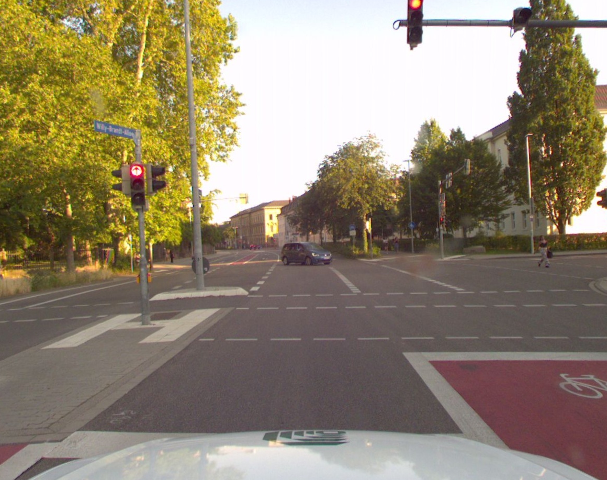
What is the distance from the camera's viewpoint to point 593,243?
3738 centimetres

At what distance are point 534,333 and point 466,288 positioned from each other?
7.99 metres

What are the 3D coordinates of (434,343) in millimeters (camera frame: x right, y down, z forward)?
(1939, 1507, 7541)

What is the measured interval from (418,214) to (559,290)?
3376cm

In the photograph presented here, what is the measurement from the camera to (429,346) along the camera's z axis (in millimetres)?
7222

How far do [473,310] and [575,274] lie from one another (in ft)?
39.6

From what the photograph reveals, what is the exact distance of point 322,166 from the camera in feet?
172

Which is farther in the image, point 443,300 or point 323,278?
point 323,278

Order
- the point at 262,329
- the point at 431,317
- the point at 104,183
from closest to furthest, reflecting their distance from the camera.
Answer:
the point at 262,329 → the point at 431,317 → the point at 104,183

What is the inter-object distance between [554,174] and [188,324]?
36803mm

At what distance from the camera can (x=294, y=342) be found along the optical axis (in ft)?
25.5

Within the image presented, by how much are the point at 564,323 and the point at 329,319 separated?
430 centimetres

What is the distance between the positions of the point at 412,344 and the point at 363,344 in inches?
28.7

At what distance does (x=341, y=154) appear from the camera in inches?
1792

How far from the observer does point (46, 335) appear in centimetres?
973

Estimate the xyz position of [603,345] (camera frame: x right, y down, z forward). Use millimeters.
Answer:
(4298, 1493, 7329)

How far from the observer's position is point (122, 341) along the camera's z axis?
8436 millimetres

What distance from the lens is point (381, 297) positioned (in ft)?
45.7

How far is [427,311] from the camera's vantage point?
426 inches

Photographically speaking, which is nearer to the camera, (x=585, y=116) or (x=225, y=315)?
(x=225, y=315)

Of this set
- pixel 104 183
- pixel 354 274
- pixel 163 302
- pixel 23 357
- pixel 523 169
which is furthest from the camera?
pixel 523 169

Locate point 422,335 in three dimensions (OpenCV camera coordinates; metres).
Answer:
(1.91, 1.51, 8.17)

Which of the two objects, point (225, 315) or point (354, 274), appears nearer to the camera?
point (225, 315)
